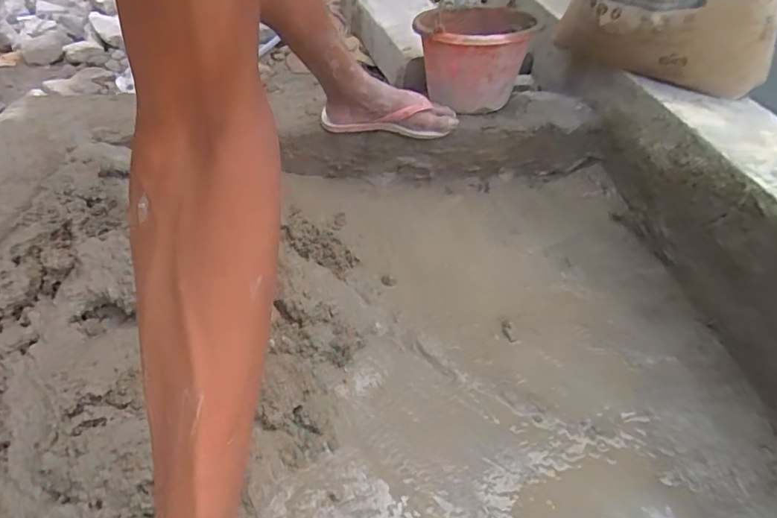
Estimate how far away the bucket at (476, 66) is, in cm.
97.6
